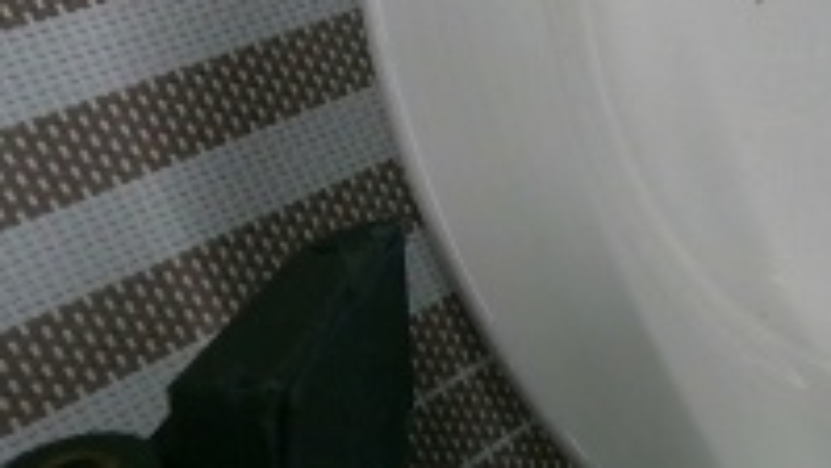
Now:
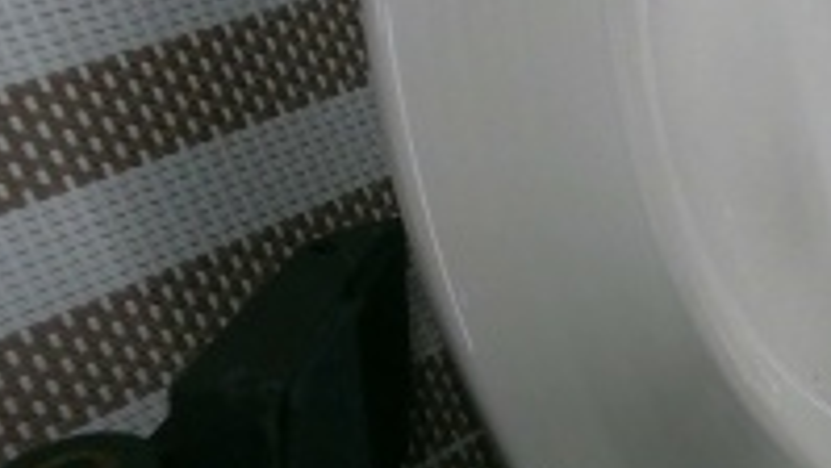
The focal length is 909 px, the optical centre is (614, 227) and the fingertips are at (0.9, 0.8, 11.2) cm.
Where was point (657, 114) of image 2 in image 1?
[609, 98]
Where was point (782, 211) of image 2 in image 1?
[725, 175]
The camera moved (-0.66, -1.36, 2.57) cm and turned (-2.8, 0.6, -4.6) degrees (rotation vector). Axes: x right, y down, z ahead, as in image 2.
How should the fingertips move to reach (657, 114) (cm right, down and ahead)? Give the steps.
Same point in image 1: (609, 98)
Lens distortion: small
Corrected for the turn = (609, 98) rotated by (2.8, -0.6, 4.6) degrees = (612, 52)
Disparity in y = 52 - 114 = -62 px
Pixels from centre = 52 - 227 = -175 px
Depth = (focal length × move down - pixels from centre × move ahead) / disparity = (909 × (-1.36) - (-175) × 2.57) / (-62) = (-1236.24 - (-449.75)) / (-62) = -786.49 / (-62) = 12.7 cm
Right of the camera = (x - centre x) × depth / focal length = (657 - 614) × 12.7 / 909 = 0.6 cm
Down from the camera = (y - centre y) × depth / focal length = (114 - 227) × 12.7 / 909 = -1.6 cm
From the fingertips = (right, down, depth) - fingertips = (0.6, -1.6, 12.7) - (0.9, 0.8, 11.2) = (-0.3, -2.4, 1.5) cm
Is that point where the fingertips would close? no
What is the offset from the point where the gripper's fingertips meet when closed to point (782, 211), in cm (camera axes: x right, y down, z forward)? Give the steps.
Same point in image 1: (725, 175)
Lens distortion: small
Corrected for the turn = (725, 175) rotated by (2.8, -0.6, 4.6) degrees = (721, 139)
Disparity in y = 139 - 211 = -72 px
Pixels from centre = 139 - 227 = -88 px
Depth = (focal length × move down - pixels from centre × move ahead) / disparity = (909 × (-1.36) - (-88) × 2.57) / (-72) = (-1236.24 - (-226.16)) / (-72) = -1010.08 / (-72) = 14.0 cm
Right of the camera = (x - centre x) × depth / focal length = (782 - 614) × 14.0 / 909 = 2.6 cm
Down from the camera = (y - centre y) × depth / focal length = (211 - 227) × 14.0 / 909 = -0.2 cm
From the fingertips = (right, down, depth) - fingertips = (2.6, -0.2, 14.0) - (0.9, 0.8, 11.2) = (1.7, -1.0, 2.8) cm
Is that point where the fingertips would close? no
